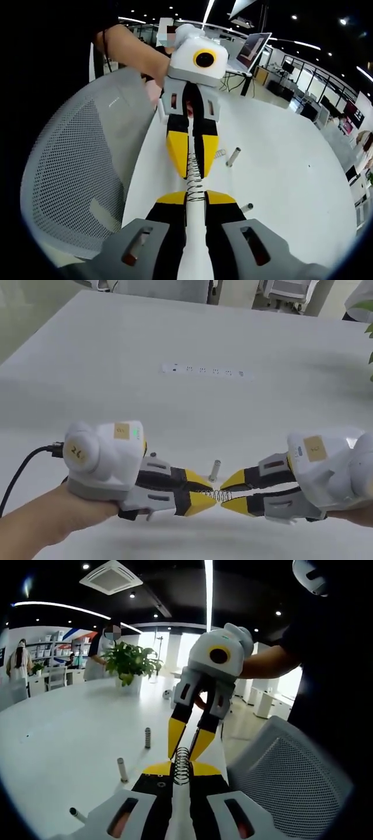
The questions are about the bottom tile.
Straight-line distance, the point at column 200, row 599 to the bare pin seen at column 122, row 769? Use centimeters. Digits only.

402.3

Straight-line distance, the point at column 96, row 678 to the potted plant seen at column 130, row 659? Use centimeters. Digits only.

79.8

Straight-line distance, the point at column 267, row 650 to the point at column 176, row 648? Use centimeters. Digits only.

506.7

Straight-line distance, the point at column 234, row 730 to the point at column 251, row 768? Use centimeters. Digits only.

234.6

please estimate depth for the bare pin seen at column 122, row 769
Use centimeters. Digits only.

16.4

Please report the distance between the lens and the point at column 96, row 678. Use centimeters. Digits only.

107.4

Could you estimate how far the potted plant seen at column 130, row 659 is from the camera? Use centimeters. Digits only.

62.7

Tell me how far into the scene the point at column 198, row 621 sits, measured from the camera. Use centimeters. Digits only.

417.5

